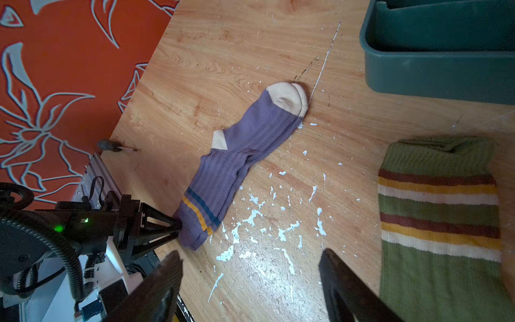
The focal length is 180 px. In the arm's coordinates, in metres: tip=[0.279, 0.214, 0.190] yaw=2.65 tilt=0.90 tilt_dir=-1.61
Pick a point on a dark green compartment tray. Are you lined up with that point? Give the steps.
Dark green compartment tray: pixel (465, 75)
Going straight down, the gripper lands at: (313, 233)
Gap right in the picture ≈ 0.159 m
Gap up in the picture ≈ 0.133 m
Picture right, in the arm's axes = (cos(yaw), sin(yaw)) = (cos(2.65), sin(2.65)) = (-0.882, 0.472)
Picture up, in the arm's axes = (-sin(yaw), cos(yaw)) = (-0.472, -0.882)
Move = gap right × picture right + gap up × picture up = 0.159 × (-0.882, 0.472) + 0.133 × (-0.472, -0.882) = (-0.203, -0.042) m
Target = tip + move = (0.279, 0.214) + (-0.203, -0.042) = (0.076, 0.172) m
Length of the move = √((-0.203)² + (-0.042)²) = 0.207 m
Lined up (within 0.02 m)? 0.207 ≥ 0.02, so no
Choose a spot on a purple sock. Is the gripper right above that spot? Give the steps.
Purple sock: pixel (245, 142)
Going straight down, the gripper lands at: (313, 233)
Gap right in the picture ≈ -0.097 m
Gap up in the picture ≈ 0.136 m
Picture right, in the arm's axes = (cos(yaw), sin(yaw)) = (cos(2.65), sin(2.65)) = (-0.882, 0.472)
Picture up, in the arm's axes = (-sin(yaw), cos(yaw)) = (-0.472, -0.882)
Move = gap right × picture right + gap up × picture up = -0.097 × (-0.882, 0.472) + 0.136 × (-0.472, -0.882) = (0.021, -0.166) m
Target = tip + move = (0.279, 0.214) + (0.021, -0.166) = (0.300, 0.048) m
Length of the move = √(0.021² + (-0.166)²) = 0.167 m
Lined up (within 0.02 m)? 0.167 ≥ 0.02, so no
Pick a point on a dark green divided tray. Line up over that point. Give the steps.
Dark green divided tray: pixel (414, 61)
Going straight down, the gripper lands at: (313, 233)
Gap right in the picture ≈ 0.122 m
Gap up in the picture ≈ 0.148 m
Picture right, in the arm's axes = (cos(yaw), sin(yaw)) = (cos(2.65), sin(2.65)) = (-0.882, 0.472)
Picture up, in the arm's axes = (-sin(yaw), cos(yaw)) = (-0.472, -0.882)
Move = gap right × picture right + gap up × picture up = 0.122 × (-0.882, 0.472) + 0.148 × (-0.472, -0.882) = (-0.177, -0.073) m
Target = tip + move = (0.279, 0.214) + (-0.177, -0.073) = (0.102, 0.141) m
Length of the move = √((-0.177)² + (-0.073)²) = 0.191 m
Lined up before moving (within 0.02 m)? 0.191 ≥ 0.02, so no
